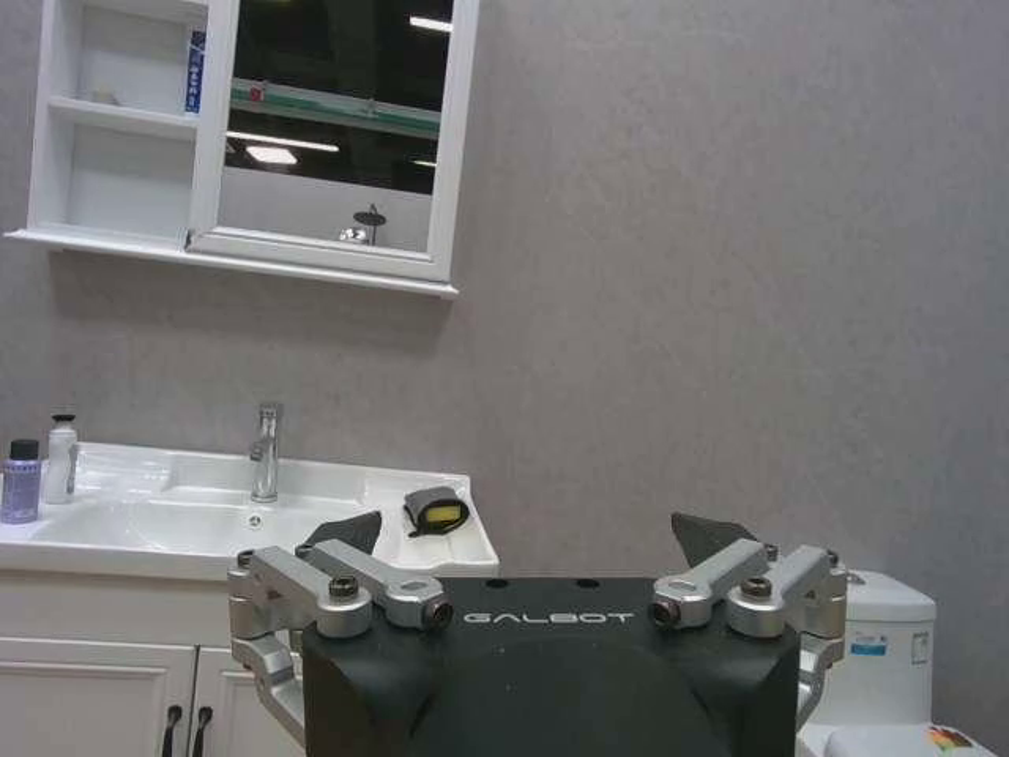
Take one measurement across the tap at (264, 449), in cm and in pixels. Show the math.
True size ≈ 19.7 cm
Edges: (261, 502), (268, 403)
Size in pixels = √((268 - 261)² + (502 - 403)²) = 99 px
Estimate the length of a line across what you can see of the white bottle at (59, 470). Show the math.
True size ≈ 14.4 cm
Edges: (57, 501), (64, 415)
Size in pixels = √((64 - 57)² + (501 - 415)²) = 86 px
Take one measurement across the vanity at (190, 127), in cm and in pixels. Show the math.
True size ≈ 76.0 cm
Edges: (35, 115), (464, 149)
Size in pixels = √((464 - 35)² + (149 - 115)²) = 430 px
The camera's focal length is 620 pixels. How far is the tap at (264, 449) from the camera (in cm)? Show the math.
Distance = focal length · true size / size in pixels = 620 · 19.7 / 99 = 123.4 cm
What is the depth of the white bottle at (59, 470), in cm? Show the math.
Distance = focal length · true size / size in pixels = 620 · 14.4 / 86 = 103.8 cm
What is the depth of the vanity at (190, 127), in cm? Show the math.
Distance = focal length · true size / size in pixels = 620 · 76.0 / 430 = 109.6 cm
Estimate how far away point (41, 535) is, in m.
0.901
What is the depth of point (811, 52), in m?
1.352
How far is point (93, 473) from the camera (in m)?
1.164
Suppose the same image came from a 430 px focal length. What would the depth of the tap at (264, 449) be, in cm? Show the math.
Distance = focal length · true size / size in pixels = 430 · 19.7 / 99 = 85.6 cm
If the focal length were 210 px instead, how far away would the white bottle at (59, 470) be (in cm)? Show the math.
Distance = focal length · true size / size in pixels = 210 · 14.4 / 86 = 35.2 cm
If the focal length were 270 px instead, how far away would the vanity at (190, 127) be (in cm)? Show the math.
Distance = focal length · true size / size in pixels = 270 · 76.0 / 430 = 47.7 cm
